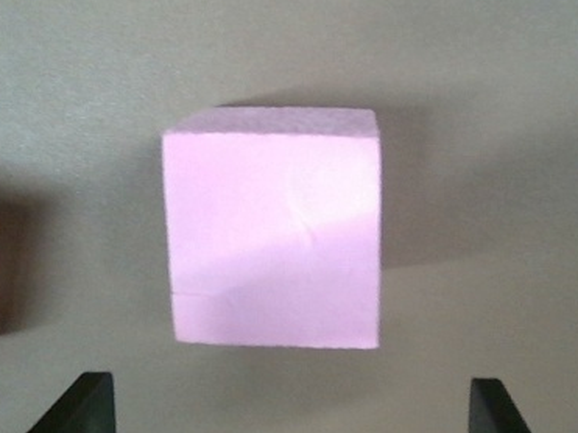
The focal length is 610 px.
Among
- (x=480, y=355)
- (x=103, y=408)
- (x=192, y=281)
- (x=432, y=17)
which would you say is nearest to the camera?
(x=103, y=408)

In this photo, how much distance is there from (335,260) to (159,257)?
3.71 inches

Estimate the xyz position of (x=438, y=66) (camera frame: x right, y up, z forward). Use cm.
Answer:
(5.3, 5.4, 21.0)

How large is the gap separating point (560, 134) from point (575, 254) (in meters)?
0.047

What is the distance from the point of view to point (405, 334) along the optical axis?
24.0 cm

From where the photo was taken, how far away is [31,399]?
26.6cm

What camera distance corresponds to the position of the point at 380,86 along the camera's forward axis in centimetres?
21.4

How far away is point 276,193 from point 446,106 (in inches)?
3.24

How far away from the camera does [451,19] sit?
205 millimetres

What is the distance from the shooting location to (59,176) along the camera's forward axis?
237 mm

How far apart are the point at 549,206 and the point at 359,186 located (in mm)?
95

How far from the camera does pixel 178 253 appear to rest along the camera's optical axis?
0.578 feet

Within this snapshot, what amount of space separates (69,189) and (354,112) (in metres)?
0.114

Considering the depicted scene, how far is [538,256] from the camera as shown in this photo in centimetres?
22.5

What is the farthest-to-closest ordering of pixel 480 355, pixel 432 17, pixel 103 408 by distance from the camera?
pixel 480 355, pixel 432 17, pixel 103 408

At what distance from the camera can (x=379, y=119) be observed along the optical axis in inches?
8.55

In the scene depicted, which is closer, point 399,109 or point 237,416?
point 399,109

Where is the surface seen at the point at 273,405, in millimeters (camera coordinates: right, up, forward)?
(-6, -78, 254)

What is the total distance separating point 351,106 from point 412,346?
0.098 meters

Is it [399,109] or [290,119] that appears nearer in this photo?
[290,119]

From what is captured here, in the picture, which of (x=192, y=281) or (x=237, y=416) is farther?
(x=237, y=416)

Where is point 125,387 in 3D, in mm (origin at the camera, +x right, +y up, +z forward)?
(-67, -70, 259)

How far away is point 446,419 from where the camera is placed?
0.248 metres
